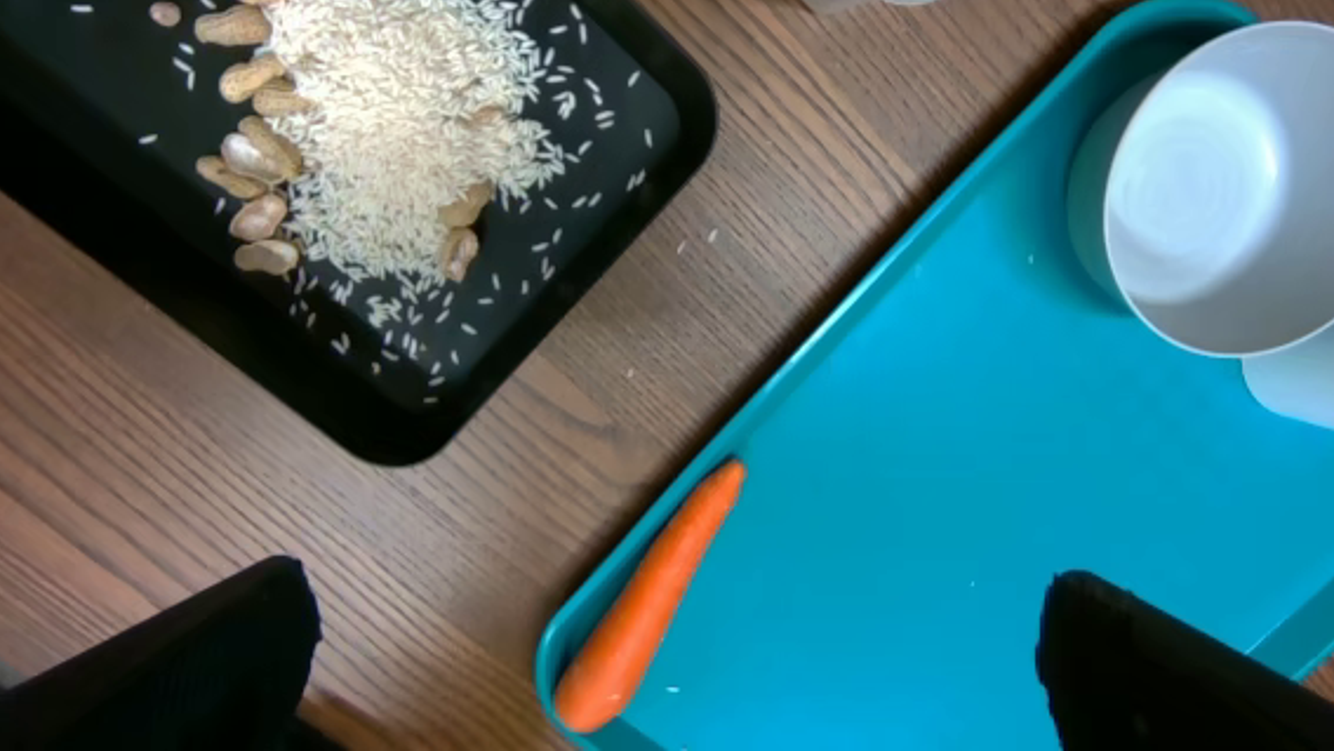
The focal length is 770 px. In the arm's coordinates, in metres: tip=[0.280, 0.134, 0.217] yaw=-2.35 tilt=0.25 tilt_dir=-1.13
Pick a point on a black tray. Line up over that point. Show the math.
Black tray: at (52, 81)
Going straight down, the gripper lands at: (627, 291)
Error right in the picture: about -0.210 m
Error up in the picture: about 0.079 m
Picture right, in the arm's axes = (cos(yaw), sin(yaw)) = (cos(-2.35), sin(-2.35)) = (-0.703, -0.711)
Picture up, in the arm's axes = (-sin(yaw), cos(yaw)) = (0.711, -0.703)
Move = error right * picture right + error up * picture up = -0.210 * (-0.703, -0.711) + 0.079 * (0.711, -0.703) = (0.204, 0.094) m
Goal = tip + move = (0.280, 0.134) + (0.204, 0.094) = (0.484, 0.228) m
Length of the move = sqrt(0.204^2 + 0.094^2) = 0.225 m
Already lined up (within 0.02 m)? 0.225 >= 0.02, so no
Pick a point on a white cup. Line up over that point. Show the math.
White cup: at (1250, 182)
Going straight down, the gripper lands at: (627, 291)
Error right in the picture: about 0.258 m
Error up in the picture: about 0.049 m
Picture right, in the arm's axes = (cos(yaw), sin(yaw)) = (cos(-2.35), sin(-2.35)) = (-0.703, -0.711)
Picture up, in the arm's axes = (-sin(yaw), cos(yaw)) = (0.711, -0.703)
Move = error right * picture right + error up * picture up = 0.258 * (-0.703, -0.711) + 0.049 * (0.711, -0.703) = (-0.147, -0.218) m
Goal = tip + move = (0.280, 0.134) + (-0.147, -0.218) = (0.133, -0.084) m
Length of the move = sqrt((-0.147)^2 + (-0.218)^2) = 0.263 m
Already lined up (within 0.02 m)? 0.263 >= 0.02, so no
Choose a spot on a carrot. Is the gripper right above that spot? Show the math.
Carrot: at (601, 679)
Going straight down, the gripper lands at: (627, 291)
Error right in the picture: about -0.012 m
Error up in the picture: about -0.160 m
Picture right, in the arm's axes = (cos(yaw), sin(yaw)) = (cos(-2.35), sin(-2.35)) = (-0.703, -0.711)
Picture up, in the arm's axes = (-sin(yaw), cos(yaw)) = (0.711, -0.703)
Move = error right * picture right + error up * picture up = -0.012 * (-0.703, -0.711) + (-0.160) * (0.711, -0.703) = (-0.105, 0.121) m
Goal = tip + move = (0.280, 0.134) + (-0.105, 0.121) = (0.175, 0.255) m
Length of the move = sqrt((-0.105)^2 + 0.121^2) = 0.160 m
Lined up (within 0.02 m)? 0.160 >= 0.02, so no
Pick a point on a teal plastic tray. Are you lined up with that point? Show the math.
Teal plastic tray: at (984, 441)
Going straight down, the gripper lands at: (627, 291)
Error right in the picture: about 0.158 m
Error up in the picture: about -0.067 m
Picture right, in the arm's axes = (cos(yaw), sin(yaw)) = (cos(-2.35), sin(-2.35)) = (-0.703, -0.711)
Picture up, in the arm's axes = (-sin(yaw), cos(yaw)) = (0.711, -0.703)
Move = error right * picture right + error up * picture up = 0.158 * (-0.703, -0.711) + (-0.067) * (0.711, -0.703) = (-0.159, -0.065) m
Goal = tip + move = (0.280, 0.134) + (-0.159, -0.065) = (0.121, 0.069) m
Length of the move = sqrt((-0.159)^2 + (-0.065)^2) = 0.172 m
Lined up (within 0.02 m)? 0.172 >= 0.02, so no
